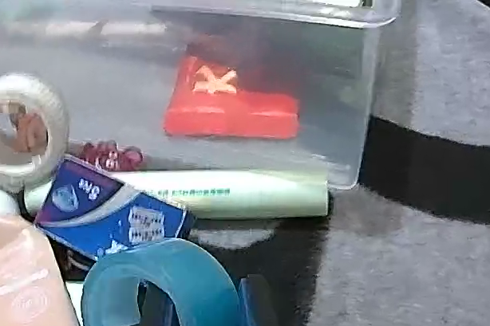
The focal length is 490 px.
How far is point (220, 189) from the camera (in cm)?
15.6
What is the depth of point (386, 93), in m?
0.195
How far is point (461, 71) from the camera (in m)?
0.194
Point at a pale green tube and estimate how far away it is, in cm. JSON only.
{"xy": [208, 193], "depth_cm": 15.6}
